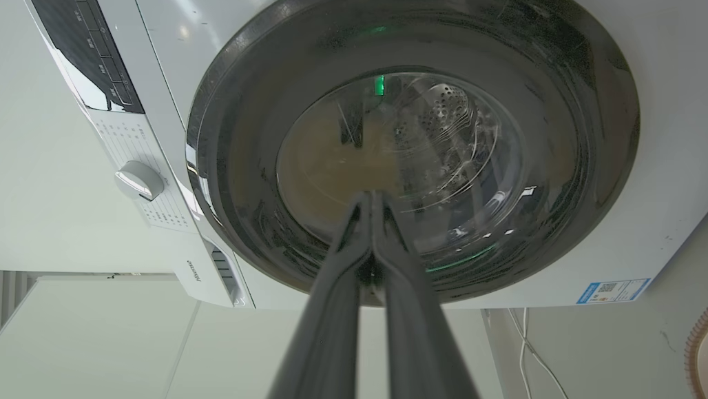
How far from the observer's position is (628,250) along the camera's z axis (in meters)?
0.503

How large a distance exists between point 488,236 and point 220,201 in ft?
1.180

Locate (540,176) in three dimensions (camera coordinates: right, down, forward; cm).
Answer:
(21.6, -2.7, 38.1)

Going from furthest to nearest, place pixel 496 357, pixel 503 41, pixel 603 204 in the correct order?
pixel 496 357 > pixel 603 204 > pixel 503 41

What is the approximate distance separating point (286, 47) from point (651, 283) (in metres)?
0.742

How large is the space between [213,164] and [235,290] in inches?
11.11

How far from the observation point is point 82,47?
1.169ft

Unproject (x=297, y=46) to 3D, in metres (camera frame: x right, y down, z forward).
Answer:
(-0.046, -0.126, 0.274)

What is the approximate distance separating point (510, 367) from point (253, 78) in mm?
1410

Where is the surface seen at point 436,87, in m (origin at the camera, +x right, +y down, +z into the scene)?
(0.081, -0.110, 0.323)

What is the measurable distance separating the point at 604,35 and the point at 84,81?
0.546 metres

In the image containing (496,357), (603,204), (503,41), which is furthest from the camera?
(496,357)

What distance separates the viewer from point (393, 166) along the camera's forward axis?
446 mm

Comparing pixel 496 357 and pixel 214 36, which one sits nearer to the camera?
pixel 214 36

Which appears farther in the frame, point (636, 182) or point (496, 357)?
point (496, 357)

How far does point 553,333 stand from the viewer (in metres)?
0.973

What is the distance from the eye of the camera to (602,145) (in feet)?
1.085

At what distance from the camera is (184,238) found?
0.509m

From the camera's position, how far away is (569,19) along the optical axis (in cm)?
27.4

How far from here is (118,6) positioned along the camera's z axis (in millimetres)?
320

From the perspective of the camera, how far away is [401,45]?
276 mm

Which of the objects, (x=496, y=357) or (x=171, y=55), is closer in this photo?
(x=171, y=55)

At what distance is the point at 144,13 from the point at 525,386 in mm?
1414
